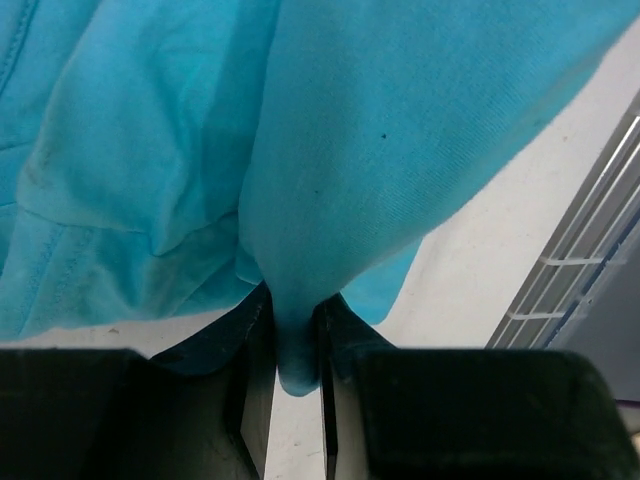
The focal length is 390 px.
Q: Which one is closer to the lens, the spot at pixel 170,221 or the spot at pixel 559,252, in this image?
A: the spot at pixel 170,221
Q: distance camera the spot at pixel 417,97
Roughly is fine. Say it as you would aloud.
A: nine centimetres
Q: I'm checking: the spot at pixel 477,30 further than 6 centimetres from the camera? True or false?
A: true
Q: farther from camera: the spot at pixel 418,89 or the spot at pixel 613,217?
A: the spot at pixel 613,217
Q: Depth of the spot at pixel 523,64 from the viewer? Roughly is fine. Say it as you would aloud.
A: nine centimetres
Q: How far is it from the spot at pixel 170,221 over to the spot at pixel 417,97? Roughly is fine. Say it as you would aloud.
A: nine centimetres
Q: Tell me the distance between the spot at pixel 418,89 and the spot at pixel 523,64. Roughly is fine. Say it as you would aloud.
A: two centimetres
